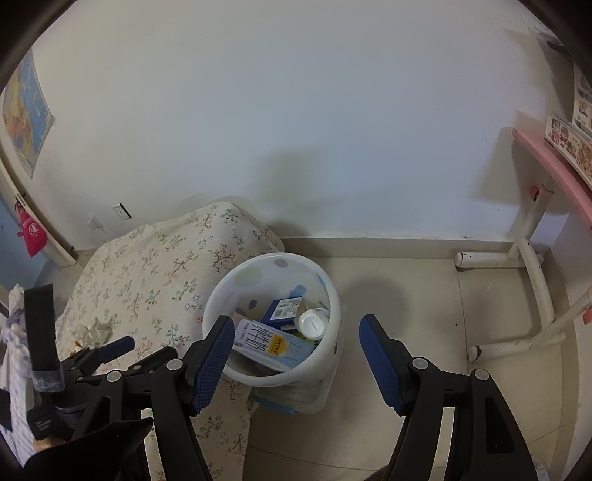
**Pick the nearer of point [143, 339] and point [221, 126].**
point [143, 339]

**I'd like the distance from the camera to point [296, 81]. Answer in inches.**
12.9

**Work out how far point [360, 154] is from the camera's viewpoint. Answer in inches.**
16.9

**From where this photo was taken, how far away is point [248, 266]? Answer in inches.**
13.3

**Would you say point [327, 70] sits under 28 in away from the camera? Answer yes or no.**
yes

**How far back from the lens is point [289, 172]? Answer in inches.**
19.9

